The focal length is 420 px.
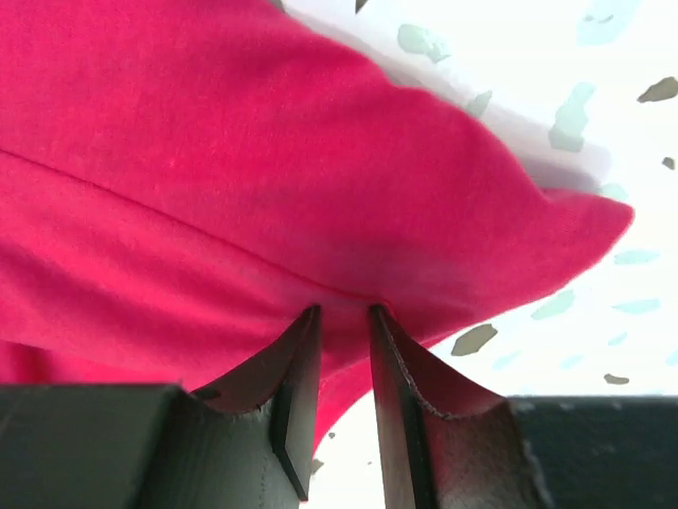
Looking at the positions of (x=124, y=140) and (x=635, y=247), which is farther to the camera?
(x=635, y=247)

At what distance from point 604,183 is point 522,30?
54mm

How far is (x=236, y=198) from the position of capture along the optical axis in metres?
0.117

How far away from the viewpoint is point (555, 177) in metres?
0.121

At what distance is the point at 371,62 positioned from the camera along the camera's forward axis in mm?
98

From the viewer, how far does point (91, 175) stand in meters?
0.114

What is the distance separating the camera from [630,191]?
0.410 feet

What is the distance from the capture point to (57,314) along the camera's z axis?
5.36 inches

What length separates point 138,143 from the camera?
0.359ft

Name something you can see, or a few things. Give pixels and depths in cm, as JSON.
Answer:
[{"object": "cloth", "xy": [212, 159], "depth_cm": 11.1}]

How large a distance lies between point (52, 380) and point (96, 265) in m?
0.067

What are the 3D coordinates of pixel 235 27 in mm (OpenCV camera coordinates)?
(-25, -52, 93)

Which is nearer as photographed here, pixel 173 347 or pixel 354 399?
pixel 173 347

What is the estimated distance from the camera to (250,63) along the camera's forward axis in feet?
0.319

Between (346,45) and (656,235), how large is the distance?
4.59 inches

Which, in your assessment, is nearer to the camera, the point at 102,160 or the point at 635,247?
the point at 102,160

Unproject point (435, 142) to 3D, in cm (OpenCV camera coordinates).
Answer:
(2.3, -3.1, 10.9)

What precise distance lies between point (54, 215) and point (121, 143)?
0.033m
